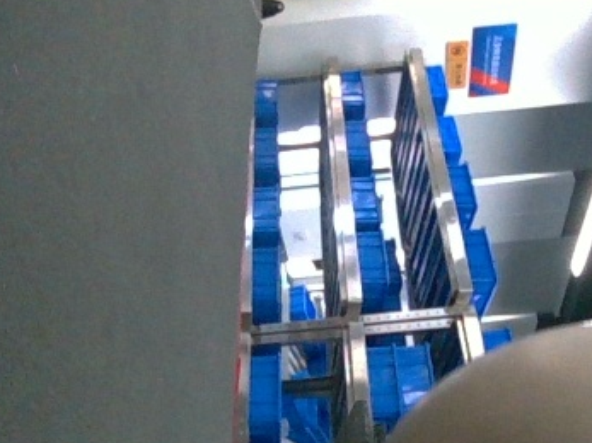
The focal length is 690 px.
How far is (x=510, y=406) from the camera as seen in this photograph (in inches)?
2.95

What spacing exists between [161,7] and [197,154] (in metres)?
0.17

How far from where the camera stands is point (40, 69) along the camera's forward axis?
1.270ft

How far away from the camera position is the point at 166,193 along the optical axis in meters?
0.63

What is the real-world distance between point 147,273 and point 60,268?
16.6cm

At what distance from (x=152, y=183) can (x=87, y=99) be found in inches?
5.67

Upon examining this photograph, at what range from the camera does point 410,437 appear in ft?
0.27

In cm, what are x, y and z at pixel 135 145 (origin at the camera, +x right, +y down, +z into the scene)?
(-12.4, -5.9, 55.0)

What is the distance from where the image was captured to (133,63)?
564 mm

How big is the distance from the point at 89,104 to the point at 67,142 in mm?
51

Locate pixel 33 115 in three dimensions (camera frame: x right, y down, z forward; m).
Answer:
(-0.136, -0.055, 0.371)

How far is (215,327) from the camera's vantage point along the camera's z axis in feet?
2.61

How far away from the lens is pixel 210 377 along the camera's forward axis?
74.6 centimetres

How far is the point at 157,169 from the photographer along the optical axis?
607 millimetres

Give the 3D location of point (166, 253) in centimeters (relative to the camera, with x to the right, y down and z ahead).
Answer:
(-11.2, 2.8, 61.0)

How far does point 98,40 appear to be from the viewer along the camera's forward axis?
1.590 feet

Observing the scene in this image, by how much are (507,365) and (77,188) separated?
37.9cm
